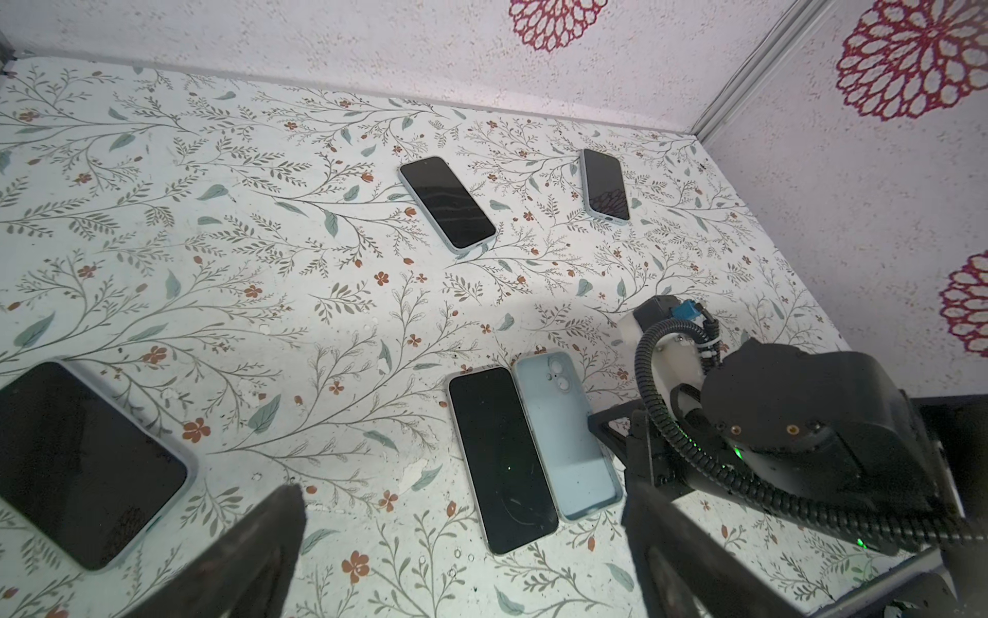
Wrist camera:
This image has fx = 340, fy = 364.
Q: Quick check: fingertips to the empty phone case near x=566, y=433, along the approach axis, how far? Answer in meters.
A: 0.203
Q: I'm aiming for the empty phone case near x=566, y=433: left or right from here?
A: right
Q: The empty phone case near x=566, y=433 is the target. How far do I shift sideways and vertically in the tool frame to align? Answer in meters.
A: right by 0.109 / down by 0.183
